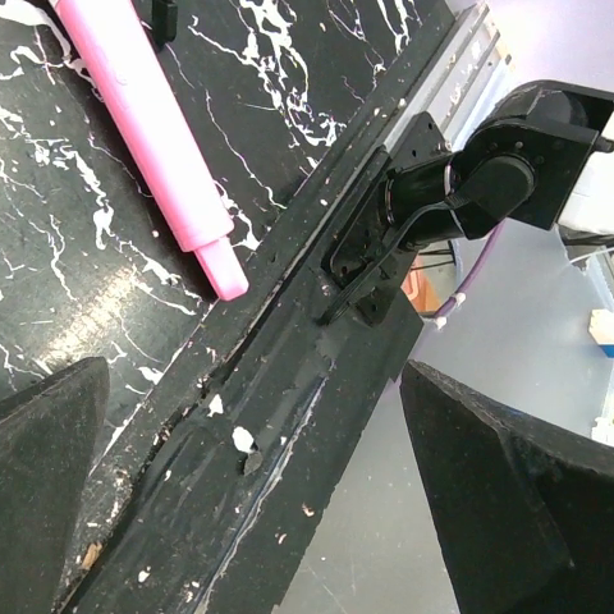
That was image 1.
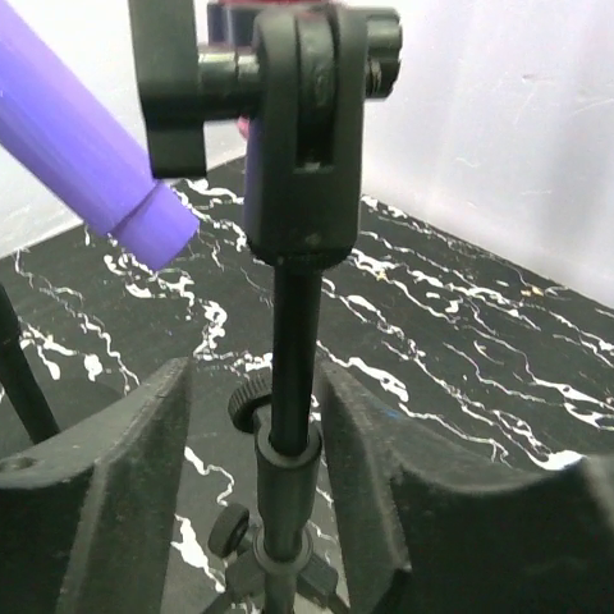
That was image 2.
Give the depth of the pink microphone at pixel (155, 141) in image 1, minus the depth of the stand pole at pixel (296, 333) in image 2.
0.141 meters
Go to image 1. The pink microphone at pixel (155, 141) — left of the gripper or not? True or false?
true
